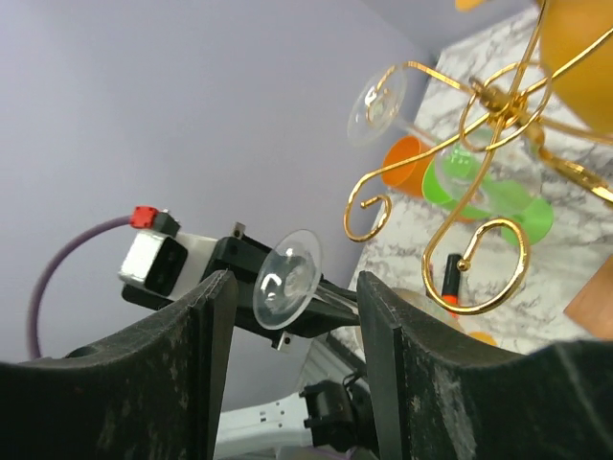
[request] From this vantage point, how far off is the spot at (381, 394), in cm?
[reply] 9.8cm
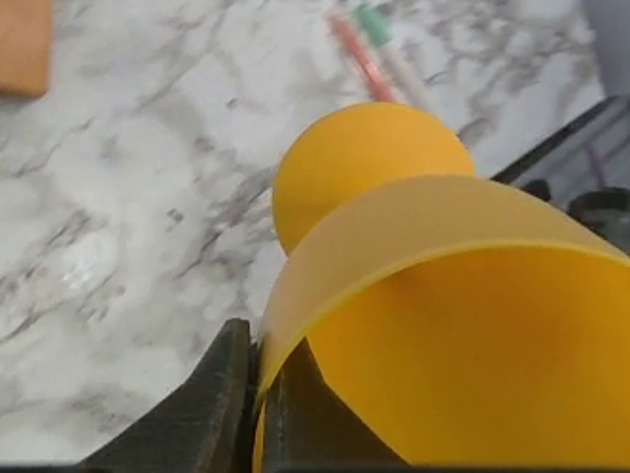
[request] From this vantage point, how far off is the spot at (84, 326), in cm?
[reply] 38.1cm
